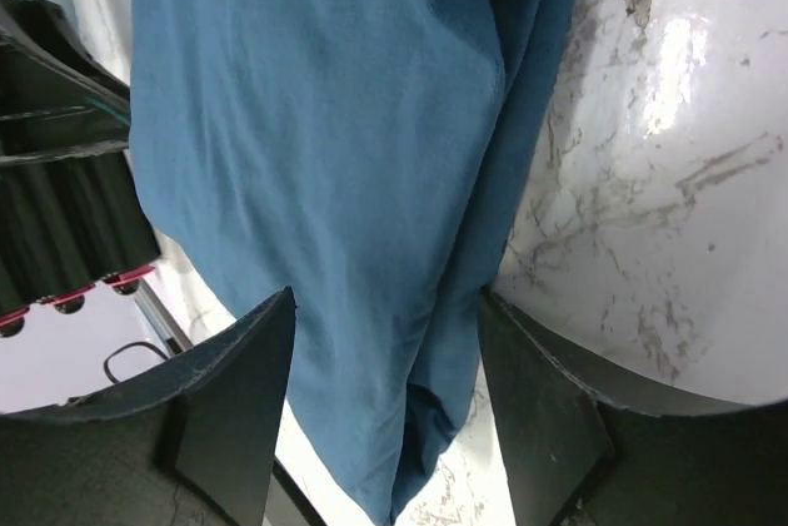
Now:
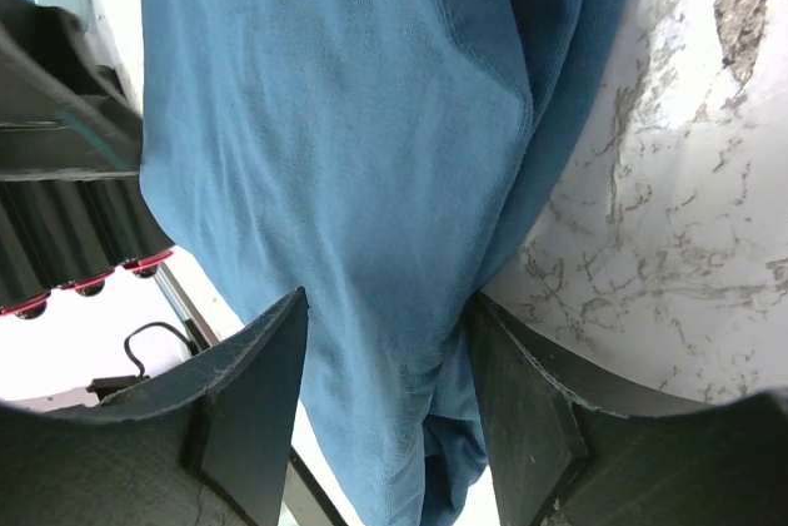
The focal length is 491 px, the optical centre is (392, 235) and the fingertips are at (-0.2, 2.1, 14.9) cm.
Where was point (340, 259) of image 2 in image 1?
[322, 229]
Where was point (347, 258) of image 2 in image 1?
[330, 227]
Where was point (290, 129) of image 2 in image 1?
[275, 105]
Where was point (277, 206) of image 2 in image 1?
[262, 179]
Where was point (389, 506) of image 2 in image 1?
[371, 458]
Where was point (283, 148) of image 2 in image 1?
[268, 123]
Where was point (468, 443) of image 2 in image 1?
[439, 415]
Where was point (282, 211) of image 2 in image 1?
[266, 184]
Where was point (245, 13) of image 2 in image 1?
out of view
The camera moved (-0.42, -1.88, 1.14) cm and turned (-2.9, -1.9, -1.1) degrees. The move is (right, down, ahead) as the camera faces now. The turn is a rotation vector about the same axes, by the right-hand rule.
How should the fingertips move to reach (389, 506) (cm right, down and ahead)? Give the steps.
Same point in image 1: (371, 458)
Lens distortion: small
With the camera's turn undone = (371, 458) rotated by (2.9, 1.9, 1.1) degrees = (384, 428)
Shift in y = 428 - 506 = -78 px
Pixels from centre = 428 - 235 = 193 px
Depth = (focal length * move down - pixels from centre * move ahead) / shift = (491 * (-1.88) - 193 * 1.14) / (-78) = (-923.08 - 220.02) / (-78) = -1143.1 / (-78) = 14.7 cm
Right of the camera = (x - centre x) * depth / focal length = (389 - 392) * 14.7 / 491 = -0.1 cm
Down from the camera = (y - centre y) * depth / focal length = (506 - 235) * 14.7 / 491 = 8.1 cm
Offset = (right, down, depth) - fingertips = (-0.1, 8.1, 14.7) - (-0.2, 2.1, 14.9) = (0.1, 6.0, -0.2) cm
Between the fingers? no
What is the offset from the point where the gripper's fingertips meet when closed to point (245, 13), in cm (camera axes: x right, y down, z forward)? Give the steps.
Same point in image 1: out of view, so can't triangulate
Depth ≈ 15.5 cm
Right of the camera = (x - centre x) * depth / focal length = (245 - 392) * 15.5 / 491 = -4.6 cm
Down from the camera = (y - centre y) * depth / focal length = (13 - 235) * 15.5 / 491 = -7.0 cm
Offset = (right, down, depth) - fingertips = (-4.6, -7.0, 15.5) - (-0.2, 2.1, 14.9) = (-4.4, -9.1, 0.6) cm
Between the fingers? no
